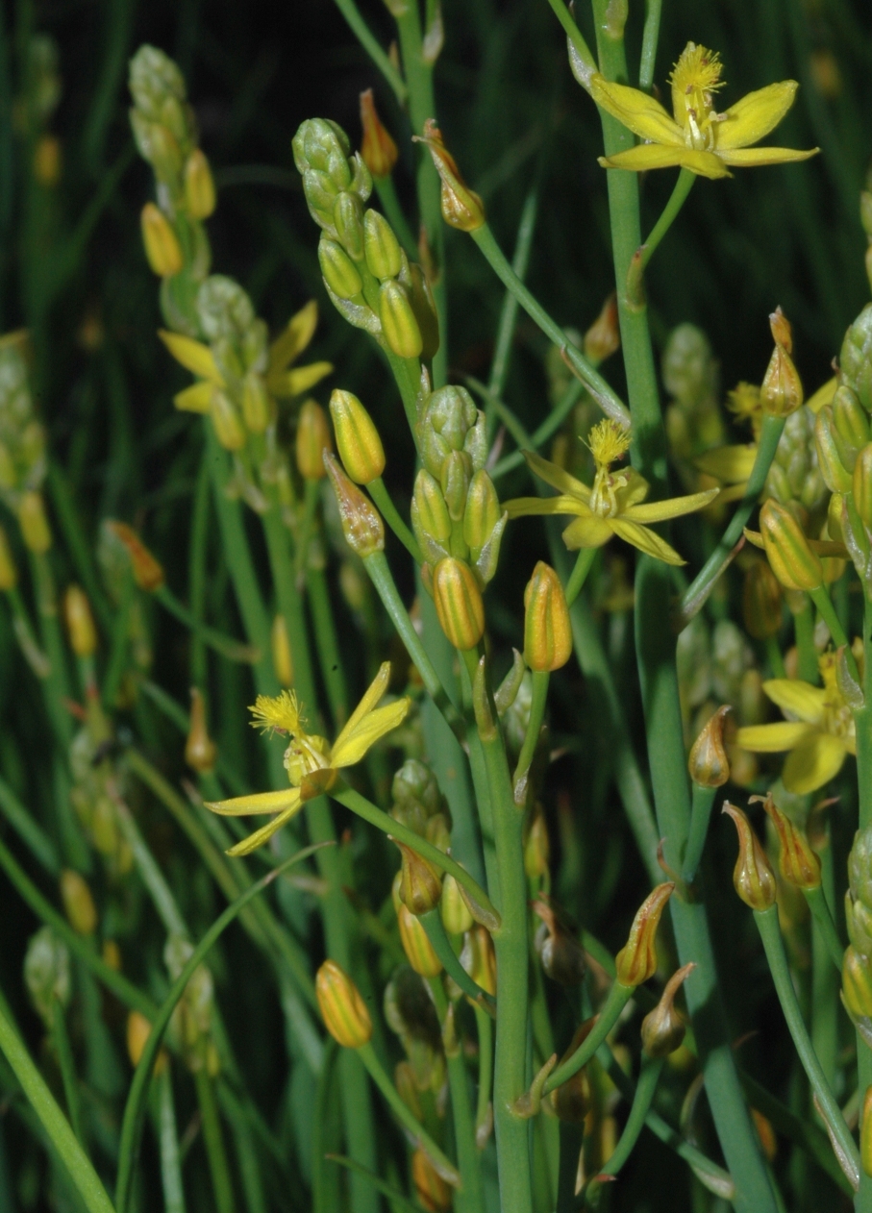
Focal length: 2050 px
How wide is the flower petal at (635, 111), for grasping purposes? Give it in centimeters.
0.4
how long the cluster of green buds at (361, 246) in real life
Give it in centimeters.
2.4
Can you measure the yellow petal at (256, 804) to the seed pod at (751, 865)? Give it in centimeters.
4.7
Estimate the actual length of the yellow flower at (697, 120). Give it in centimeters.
2.3
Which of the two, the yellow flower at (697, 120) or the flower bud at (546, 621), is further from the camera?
yellow flower
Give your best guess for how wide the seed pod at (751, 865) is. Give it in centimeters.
0.3
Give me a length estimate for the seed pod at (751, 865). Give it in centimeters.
1.1
